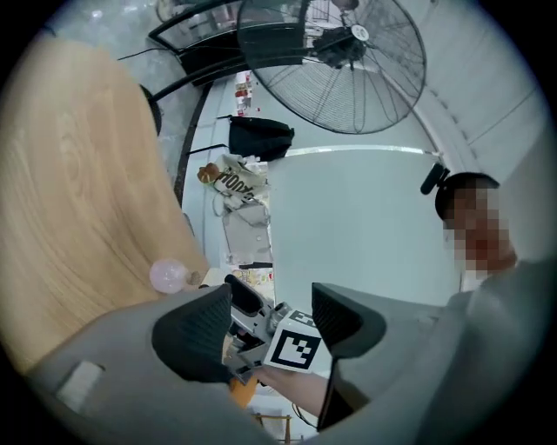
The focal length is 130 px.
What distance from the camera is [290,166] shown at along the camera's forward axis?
100.8 cm

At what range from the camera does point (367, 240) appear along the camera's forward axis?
0.819 meters

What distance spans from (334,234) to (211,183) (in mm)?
839

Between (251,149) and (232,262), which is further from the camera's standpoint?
(251,149)

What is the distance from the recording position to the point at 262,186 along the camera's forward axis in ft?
2.685

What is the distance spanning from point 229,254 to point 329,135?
4.128 feet

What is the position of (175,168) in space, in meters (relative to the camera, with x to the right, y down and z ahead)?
(-0.766, -0.395, 0.803)

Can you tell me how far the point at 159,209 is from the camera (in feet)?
0.832

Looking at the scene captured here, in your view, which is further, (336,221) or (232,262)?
(336,221)

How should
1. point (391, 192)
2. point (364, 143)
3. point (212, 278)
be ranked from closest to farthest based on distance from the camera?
point (212, 278)
point (391, 192)
point (364, 143)

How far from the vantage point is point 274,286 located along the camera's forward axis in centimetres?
83.5

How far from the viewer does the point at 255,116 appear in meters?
0.948

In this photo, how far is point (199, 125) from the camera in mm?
882

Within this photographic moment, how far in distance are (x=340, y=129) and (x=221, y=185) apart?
25.84 inches

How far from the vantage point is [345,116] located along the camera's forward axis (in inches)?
15.54

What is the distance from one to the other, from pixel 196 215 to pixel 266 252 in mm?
493

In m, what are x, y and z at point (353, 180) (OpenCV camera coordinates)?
(0.593, -0.314, 0.915)
